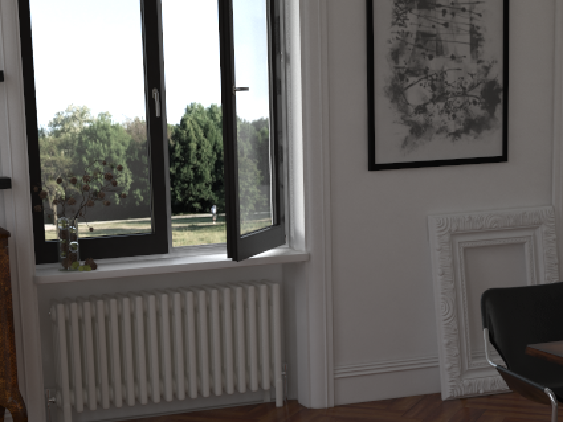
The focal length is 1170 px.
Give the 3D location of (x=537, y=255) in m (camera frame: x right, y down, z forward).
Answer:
(1.51, 0.27, 7.12)

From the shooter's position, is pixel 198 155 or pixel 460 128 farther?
pixel 198 155

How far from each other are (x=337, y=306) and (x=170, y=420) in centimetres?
115

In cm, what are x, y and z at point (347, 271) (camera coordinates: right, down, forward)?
(37, 35, 673)

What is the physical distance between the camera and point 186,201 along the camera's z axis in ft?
32.3

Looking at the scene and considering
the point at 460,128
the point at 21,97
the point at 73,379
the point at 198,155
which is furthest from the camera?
the point at 198,155

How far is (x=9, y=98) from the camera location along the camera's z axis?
19.4ft

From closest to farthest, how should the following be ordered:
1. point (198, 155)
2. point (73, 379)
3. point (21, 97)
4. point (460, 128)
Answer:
point (21, 97) → point (73, 379) → point (460, 128) → point (198, 155)

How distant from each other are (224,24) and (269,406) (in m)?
2.20

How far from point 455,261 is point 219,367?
1.50m

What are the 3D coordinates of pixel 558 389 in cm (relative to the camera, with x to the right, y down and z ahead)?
(123, 80, 532)

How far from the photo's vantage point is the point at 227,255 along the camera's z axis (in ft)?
20.2

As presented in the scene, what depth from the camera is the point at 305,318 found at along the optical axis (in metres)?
6.68

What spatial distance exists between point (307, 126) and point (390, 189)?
63cm

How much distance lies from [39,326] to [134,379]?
735mm

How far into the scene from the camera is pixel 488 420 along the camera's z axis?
6.40m

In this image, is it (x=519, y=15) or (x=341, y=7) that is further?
(x=519, y=15)

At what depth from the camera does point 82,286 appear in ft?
21.4

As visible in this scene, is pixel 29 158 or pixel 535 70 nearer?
pixel 29 158

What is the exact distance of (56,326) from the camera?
6290 millimetres

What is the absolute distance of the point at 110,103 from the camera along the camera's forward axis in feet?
21.1

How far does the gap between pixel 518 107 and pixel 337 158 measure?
3.86 feet

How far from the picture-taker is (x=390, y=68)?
6.71 meters
